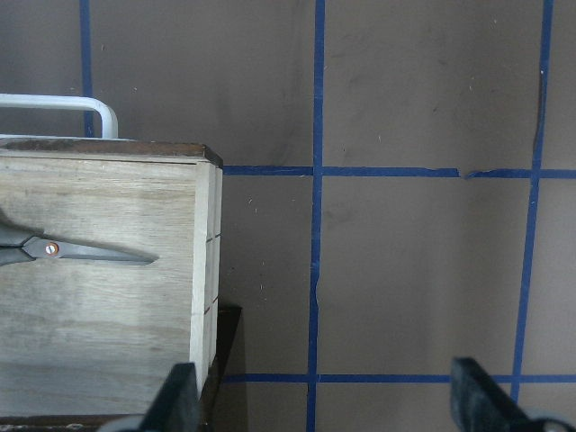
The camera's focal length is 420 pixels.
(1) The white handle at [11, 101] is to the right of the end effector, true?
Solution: No
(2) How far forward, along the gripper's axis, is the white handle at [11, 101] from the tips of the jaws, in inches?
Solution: To be level with the white handle at [11, 101], the gripper must still advance 6.1 inches.
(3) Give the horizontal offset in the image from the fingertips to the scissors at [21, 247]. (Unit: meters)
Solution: The sideways correction needed to align the end effector with the scissors at [21, 247] is 0.230 meters left.
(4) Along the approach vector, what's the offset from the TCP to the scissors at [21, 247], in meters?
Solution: The scissors at [21, 247] lies ahead of the gripper tips, along the gripper axis, by 0.174 meters.
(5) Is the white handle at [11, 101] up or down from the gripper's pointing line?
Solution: In gripper coordinates, the vertical direction toward the white handle at [11, 101] is up.
